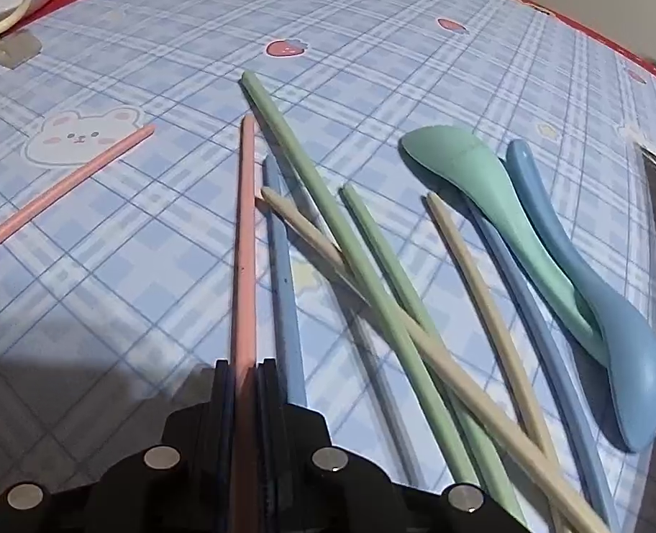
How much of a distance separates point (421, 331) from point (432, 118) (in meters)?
0.137

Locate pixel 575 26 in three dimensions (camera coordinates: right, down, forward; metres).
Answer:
(0.312, -0.275, 0.411)

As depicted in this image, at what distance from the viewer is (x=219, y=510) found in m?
0.066

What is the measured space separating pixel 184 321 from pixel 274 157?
0.292 ft

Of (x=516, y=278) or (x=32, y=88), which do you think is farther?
(x=32, y=88)

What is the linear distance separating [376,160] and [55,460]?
0.177m

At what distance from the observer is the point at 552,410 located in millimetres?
137

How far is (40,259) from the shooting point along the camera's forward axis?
0.146 m

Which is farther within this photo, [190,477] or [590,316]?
[590,316]

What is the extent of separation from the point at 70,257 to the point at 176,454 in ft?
0.356

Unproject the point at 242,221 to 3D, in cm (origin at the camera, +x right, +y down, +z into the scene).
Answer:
(-3.2, -1.7, 16.7)

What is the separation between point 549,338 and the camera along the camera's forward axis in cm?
14.8

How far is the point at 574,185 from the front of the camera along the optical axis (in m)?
0.213

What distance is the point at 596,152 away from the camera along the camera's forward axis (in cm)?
23.9

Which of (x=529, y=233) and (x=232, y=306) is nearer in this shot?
(x=232, y=306)

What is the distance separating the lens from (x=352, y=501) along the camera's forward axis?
69 millimetres

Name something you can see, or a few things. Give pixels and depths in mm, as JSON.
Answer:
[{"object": "blue spoon", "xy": [613, 336], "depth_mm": 138}, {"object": "green spoon", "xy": [469, 170], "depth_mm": 179}]

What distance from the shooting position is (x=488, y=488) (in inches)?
4.66
